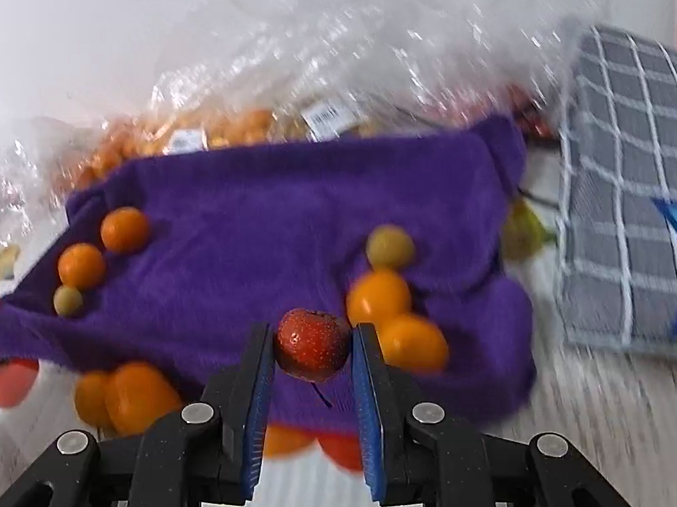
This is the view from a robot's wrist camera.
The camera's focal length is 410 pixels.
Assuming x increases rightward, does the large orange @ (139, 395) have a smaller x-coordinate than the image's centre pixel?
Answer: Yes
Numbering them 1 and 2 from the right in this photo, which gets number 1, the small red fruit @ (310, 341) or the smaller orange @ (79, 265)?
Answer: The small red fruit
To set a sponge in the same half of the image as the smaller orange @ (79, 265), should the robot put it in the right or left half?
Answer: Left
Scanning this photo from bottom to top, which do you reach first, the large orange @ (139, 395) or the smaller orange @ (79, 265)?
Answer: The large orange
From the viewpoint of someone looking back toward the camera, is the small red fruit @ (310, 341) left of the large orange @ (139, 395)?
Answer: Yes
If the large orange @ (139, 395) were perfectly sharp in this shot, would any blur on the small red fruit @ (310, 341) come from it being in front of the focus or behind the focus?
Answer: In front of the focus
